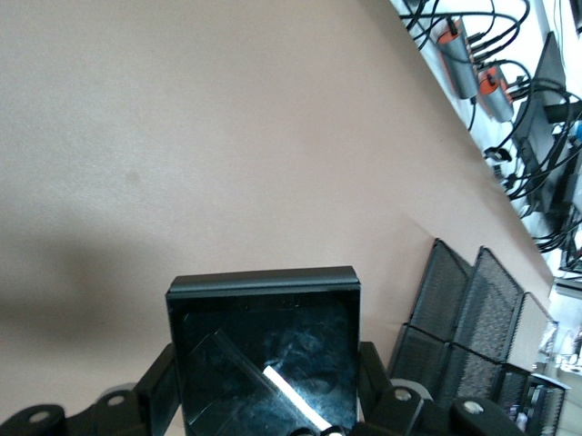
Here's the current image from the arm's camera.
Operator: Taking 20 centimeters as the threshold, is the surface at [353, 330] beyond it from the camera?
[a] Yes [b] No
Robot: b
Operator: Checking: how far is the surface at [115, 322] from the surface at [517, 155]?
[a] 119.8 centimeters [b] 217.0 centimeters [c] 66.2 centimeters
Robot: c
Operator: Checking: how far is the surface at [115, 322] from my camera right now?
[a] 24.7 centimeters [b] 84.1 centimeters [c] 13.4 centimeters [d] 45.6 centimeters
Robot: a
